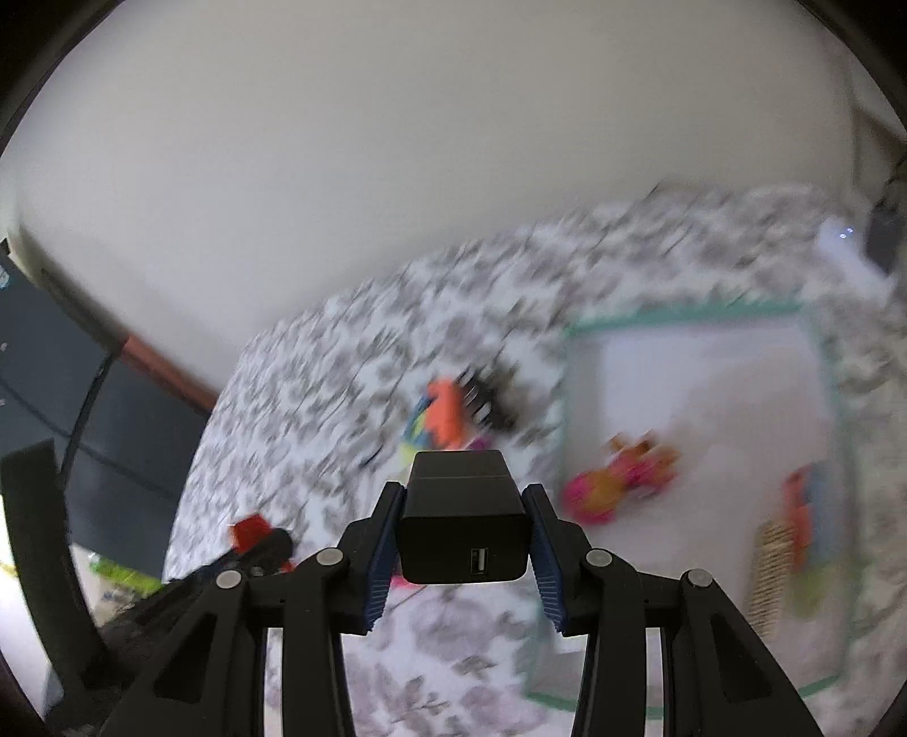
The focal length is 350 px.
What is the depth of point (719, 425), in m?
0.209
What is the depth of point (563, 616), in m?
0.062
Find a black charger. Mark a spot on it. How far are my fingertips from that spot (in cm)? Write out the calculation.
Where the fingertips would meet: at (462, 496), depth ≈ 12.9 cm
Black charger: at (462, 519), depth ≈ 9.6 cm
Ahead = object depth − fingertip depth = 9.6 − 12.9 = -3.3 cm
Right of the fingertips ≈ 0.0 cm
Down from the fingertips ≈ -0.2 cm
Total distance = √(ahead² + right² + down²) = √((-3.3)² + 0.0² + (-0.2)²) = 3.3 cm
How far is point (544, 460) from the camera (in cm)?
27.6
